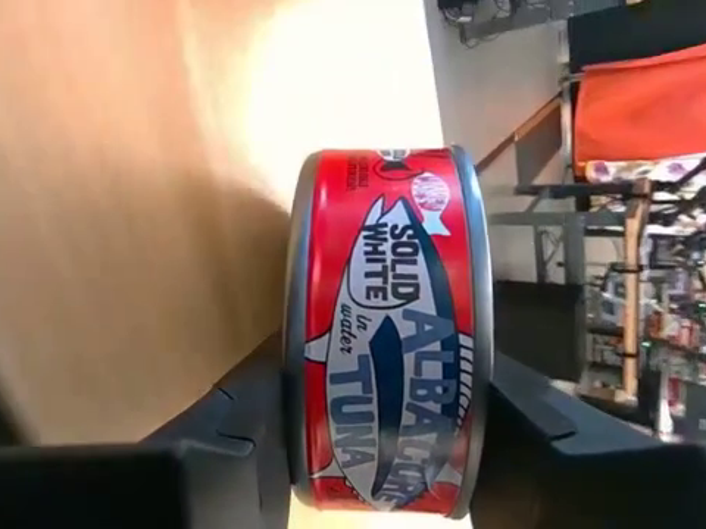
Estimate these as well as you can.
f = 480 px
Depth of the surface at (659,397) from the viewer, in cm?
355.6cm.
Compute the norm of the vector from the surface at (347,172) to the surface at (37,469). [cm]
6.7cm.
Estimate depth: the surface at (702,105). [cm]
368.8cm.
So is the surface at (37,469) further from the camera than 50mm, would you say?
No.
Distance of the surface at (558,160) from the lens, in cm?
440.3cm.
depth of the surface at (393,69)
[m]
0.191m.
